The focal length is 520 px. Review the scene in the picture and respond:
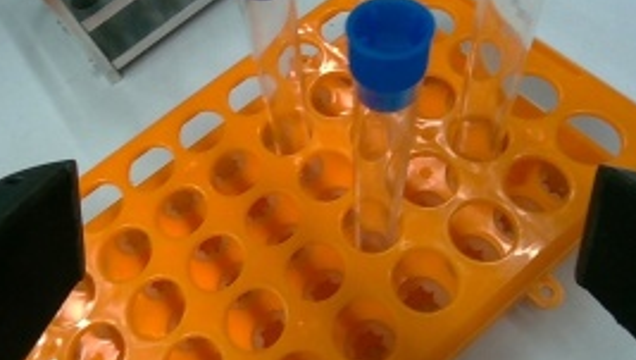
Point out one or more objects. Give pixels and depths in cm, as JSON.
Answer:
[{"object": "blue-capped tubes", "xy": [389, 53], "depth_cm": 9.0}]

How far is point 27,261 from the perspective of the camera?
0.073 m

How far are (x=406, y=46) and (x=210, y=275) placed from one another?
10.4 centimetres

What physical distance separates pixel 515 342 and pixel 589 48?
0.132m

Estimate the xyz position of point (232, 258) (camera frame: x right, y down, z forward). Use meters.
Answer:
(-0.028, 0.025, 0.166)

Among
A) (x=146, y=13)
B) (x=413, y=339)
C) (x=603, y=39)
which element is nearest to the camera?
(x=413, y=339)

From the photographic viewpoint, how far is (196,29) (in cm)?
27.3

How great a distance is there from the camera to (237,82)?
0.638 ft

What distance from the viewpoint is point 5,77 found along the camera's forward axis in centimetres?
28.1

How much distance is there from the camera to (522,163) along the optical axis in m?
0.164

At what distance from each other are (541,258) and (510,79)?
0.165 ft

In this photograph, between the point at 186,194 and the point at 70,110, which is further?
the point at 70,110

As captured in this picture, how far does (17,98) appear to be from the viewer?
272 mm

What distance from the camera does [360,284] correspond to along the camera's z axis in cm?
15.3

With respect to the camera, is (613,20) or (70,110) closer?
(613,20)

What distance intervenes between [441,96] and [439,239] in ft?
0.171

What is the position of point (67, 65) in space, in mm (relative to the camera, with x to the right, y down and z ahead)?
(-141, -64, 278)

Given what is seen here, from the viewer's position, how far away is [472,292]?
0.486 feet
